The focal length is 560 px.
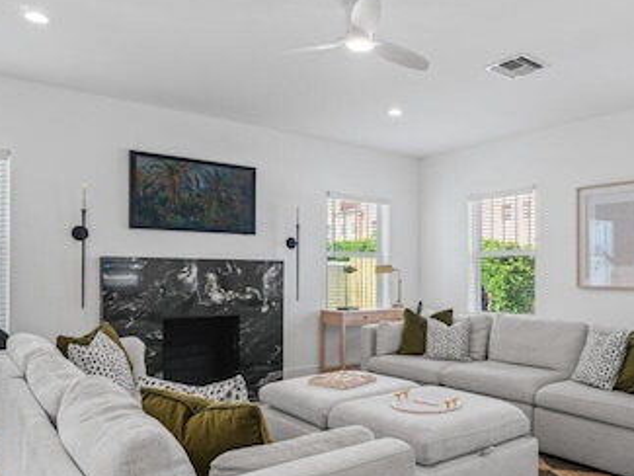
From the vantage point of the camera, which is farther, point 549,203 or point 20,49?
point 549,203

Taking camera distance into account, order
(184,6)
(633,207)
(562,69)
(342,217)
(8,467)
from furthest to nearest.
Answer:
(342,217)
(633,207)
(562,69)
(184,6)
(8,467)

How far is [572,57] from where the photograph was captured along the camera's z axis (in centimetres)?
380

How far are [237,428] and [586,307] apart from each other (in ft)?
15.0

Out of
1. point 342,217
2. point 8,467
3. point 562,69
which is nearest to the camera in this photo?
point 8,467

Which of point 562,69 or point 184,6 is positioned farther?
point 562,69

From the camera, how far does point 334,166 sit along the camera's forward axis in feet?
21.0

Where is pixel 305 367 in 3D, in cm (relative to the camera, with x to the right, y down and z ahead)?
(-10, 140, 601)

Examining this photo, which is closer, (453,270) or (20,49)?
(20,49)

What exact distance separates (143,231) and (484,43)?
129 inches

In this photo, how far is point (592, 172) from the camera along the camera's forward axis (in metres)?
5.17

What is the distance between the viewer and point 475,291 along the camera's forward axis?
6.39 metres

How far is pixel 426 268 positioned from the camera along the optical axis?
22.8 ft

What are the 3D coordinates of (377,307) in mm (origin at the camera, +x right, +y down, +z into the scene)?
(740, 829, 6590)

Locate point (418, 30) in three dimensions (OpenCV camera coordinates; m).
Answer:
(0.64, -1.26, 3.49)

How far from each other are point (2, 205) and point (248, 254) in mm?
2046

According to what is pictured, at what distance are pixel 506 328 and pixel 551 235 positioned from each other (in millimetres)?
1512

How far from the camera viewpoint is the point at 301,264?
607 cm

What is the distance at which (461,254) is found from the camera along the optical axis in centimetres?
649

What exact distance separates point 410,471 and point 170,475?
623 millimetres

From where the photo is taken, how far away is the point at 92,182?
16.5ft

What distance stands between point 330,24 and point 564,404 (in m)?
2.71

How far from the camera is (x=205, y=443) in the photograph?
156cm
